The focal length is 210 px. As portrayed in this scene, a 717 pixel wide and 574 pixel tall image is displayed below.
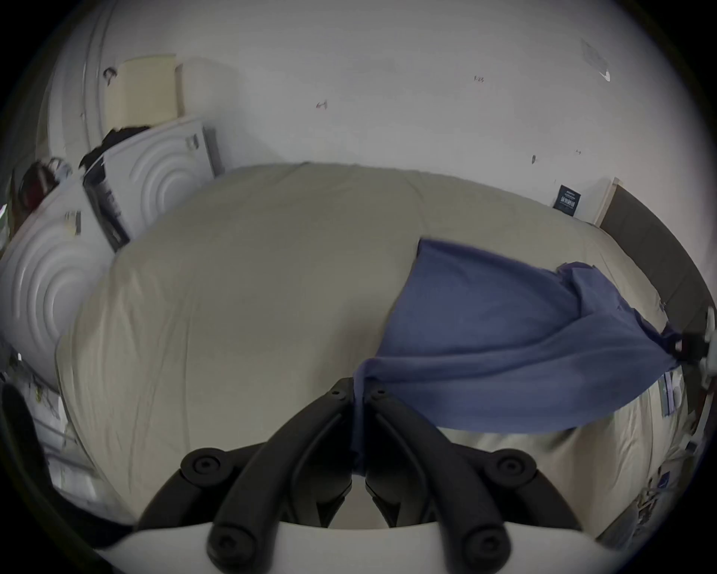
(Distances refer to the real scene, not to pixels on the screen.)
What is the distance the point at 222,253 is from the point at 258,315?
0.16 meters

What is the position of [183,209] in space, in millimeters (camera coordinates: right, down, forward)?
(-496, -222, 440)

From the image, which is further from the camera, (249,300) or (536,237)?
(536,237)

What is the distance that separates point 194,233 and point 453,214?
56.1 centimetres

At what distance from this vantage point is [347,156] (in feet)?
2.82

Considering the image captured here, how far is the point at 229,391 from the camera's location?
0.17 m

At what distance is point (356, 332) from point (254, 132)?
3.734 feet

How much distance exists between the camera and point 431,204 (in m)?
0.45

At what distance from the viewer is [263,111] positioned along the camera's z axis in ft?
2.35

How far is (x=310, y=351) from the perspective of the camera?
0.21m

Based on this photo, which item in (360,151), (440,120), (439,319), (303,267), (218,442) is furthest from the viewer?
(360,151)

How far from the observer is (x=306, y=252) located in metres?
0.31

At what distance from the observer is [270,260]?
29.9cm

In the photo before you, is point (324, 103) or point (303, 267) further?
point (324, 103)

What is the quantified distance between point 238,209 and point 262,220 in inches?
4.18

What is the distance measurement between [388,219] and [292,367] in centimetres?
31.0

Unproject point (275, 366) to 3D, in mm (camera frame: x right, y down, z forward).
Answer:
(-86, 80, 197)

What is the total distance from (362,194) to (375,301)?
1.016 feet

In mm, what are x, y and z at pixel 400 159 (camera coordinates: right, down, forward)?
(186, -581, 834)

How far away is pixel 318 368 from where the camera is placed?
0.20 m

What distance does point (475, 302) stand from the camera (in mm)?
240

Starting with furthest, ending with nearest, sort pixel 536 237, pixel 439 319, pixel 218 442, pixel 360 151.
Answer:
pixel 360 151 > pixel 536 237 > pixel 439 319 > pixel 218 442

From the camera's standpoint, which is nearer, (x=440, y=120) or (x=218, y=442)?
(x=218, y=442)
